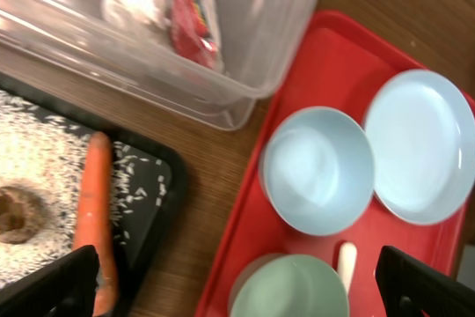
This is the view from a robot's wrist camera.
**In the wrist cam view, is the red serving tray at <347, 62> up or down from where the gripper points, and by how much?
A: down 0.028 m
B: up 0.028 m**
B

**How far is the fingertip position from the black tray at <147, 224>?
A: 0.190 m
B: 0.047 m
C: 0.095 m
D: 0.380 m**
A

**left/right distance from the fingertips to the red serving tray at <347, 62>
A: right 0.125 m
B: left 0.125 m**
A

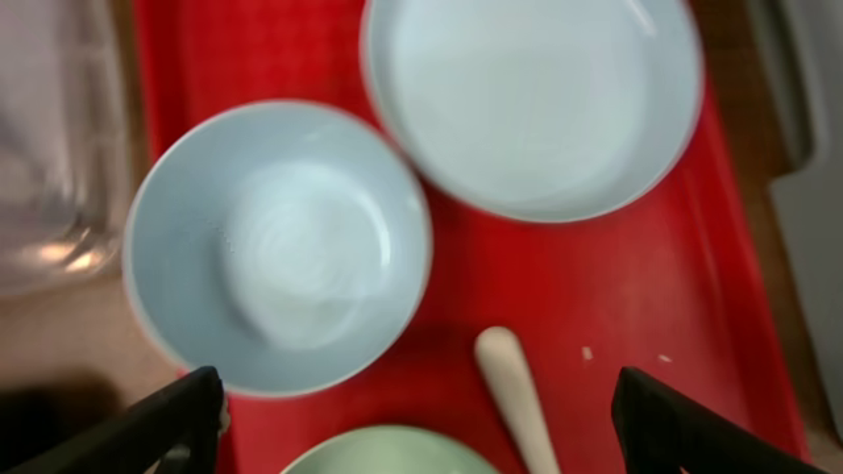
**How far is the fingertip position from the red serving tray at <630, 283>?
A: 0.047 m
B: 0.093 m
C: 0.183 m
D: 0.360 m**
C

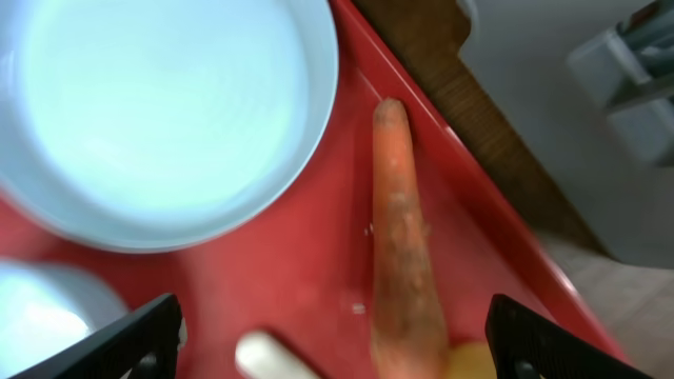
**How far is the fingertip position from the red tray at <277, 278>?
A: 0.096 m
B: 0.144 m**
A

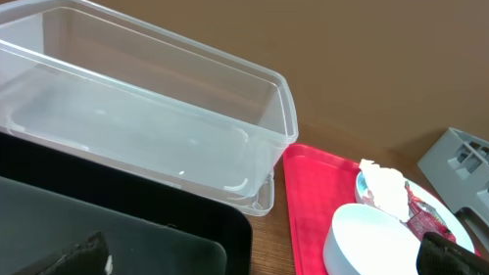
**How far is the fingertip position from the black tray at <23, 184>?
A: 0.272 m
B: 0.166 m**
A

